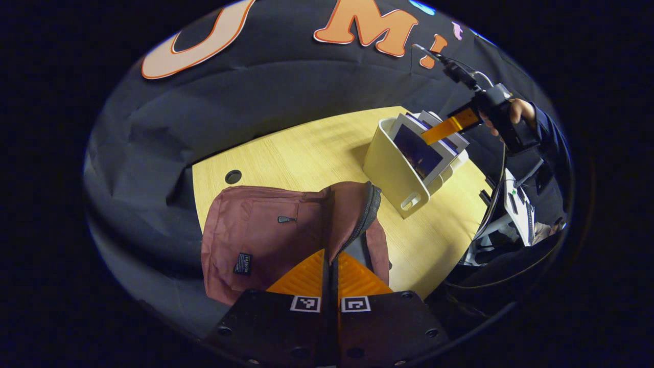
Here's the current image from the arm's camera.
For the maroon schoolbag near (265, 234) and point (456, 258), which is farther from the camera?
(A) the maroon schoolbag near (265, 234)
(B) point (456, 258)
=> B
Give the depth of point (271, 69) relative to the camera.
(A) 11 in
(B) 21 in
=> A
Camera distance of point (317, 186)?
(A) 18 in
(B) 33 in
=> A
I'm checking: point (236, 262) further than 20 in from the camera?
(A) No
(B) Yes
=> A
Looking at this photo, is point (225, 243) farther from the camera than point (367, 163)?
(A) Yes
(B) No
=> B
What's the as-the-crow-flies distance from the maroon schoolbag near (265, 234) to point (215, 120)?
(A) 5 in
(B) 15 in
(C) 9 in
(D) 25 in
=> B
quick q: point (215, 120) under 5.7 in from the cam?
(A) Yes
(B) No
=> B
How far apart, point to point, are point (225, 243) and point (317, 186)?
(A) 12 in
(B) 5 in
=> A
